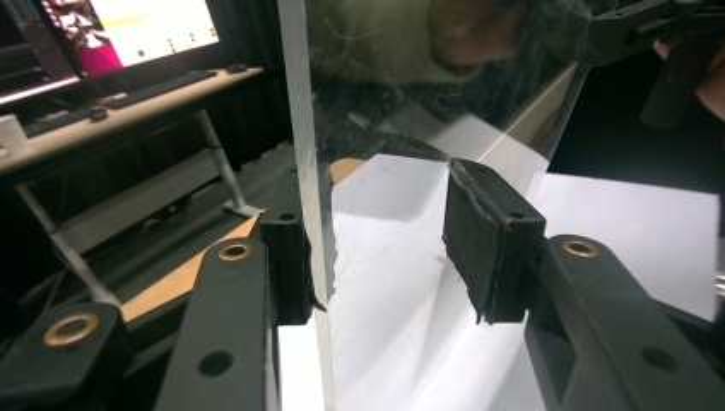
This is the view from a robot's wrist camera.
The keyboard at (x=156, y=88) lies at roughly 145.6 cm from the camera.
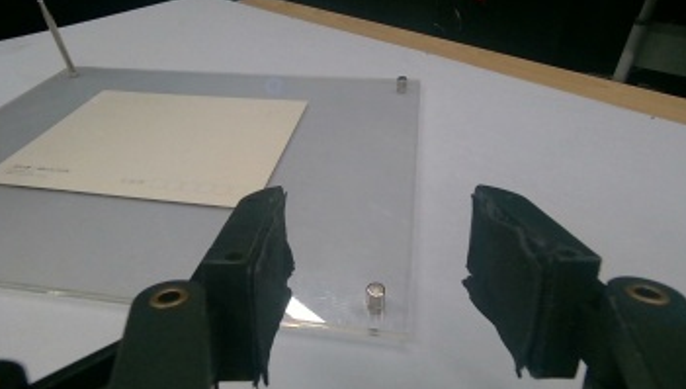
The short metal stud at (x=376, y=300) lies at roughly 18.7 cm from the camera.
